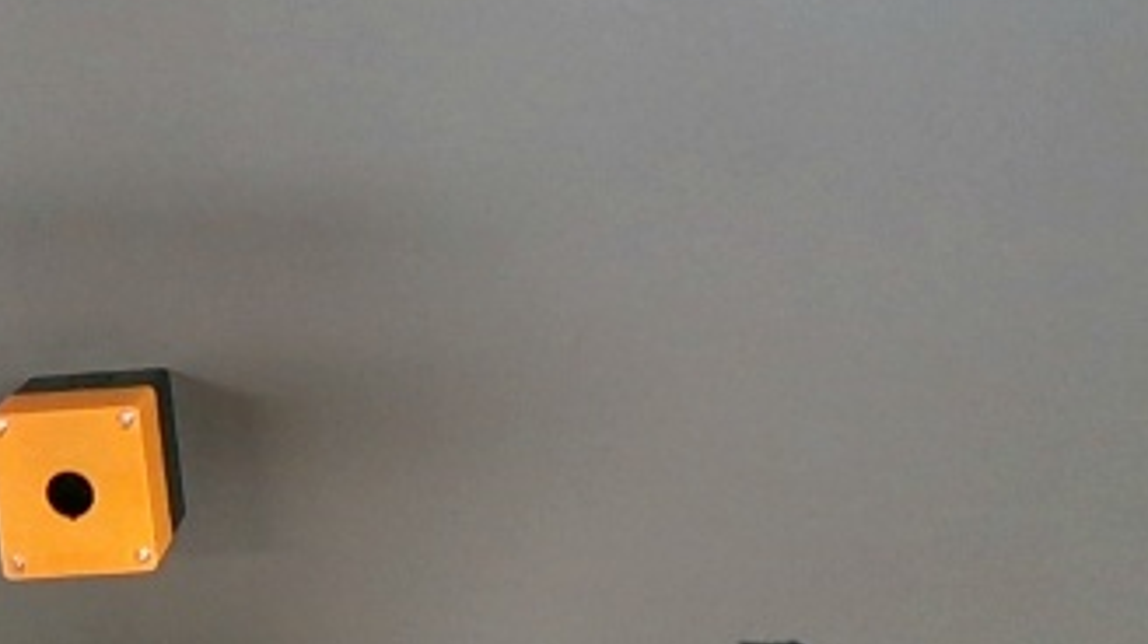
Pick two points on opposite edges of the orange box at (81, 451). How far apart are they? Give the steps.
Real size ≈ 9.0 cm
Edge pixels: (74, 375), (93, 570)
Apparent size = √((93 - 74)² + (570 - 375)²) = 196 px
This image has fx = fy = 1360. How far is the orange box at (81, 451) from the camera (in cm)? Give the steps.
Distance from the camera = focal length · real size / apparent size = 1360 · 9.0 / 196 = 62.4 cm
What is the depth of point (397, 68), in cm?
63.6
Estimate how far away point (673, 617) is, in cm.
67.2
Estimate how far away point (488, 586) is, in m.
0.675
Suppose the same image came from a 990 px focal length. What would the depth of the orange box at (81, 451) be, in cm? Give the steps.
Distance from the camera = focal length · real size / apparent size = 990 · 9.0 / 196 = 45.5 cm
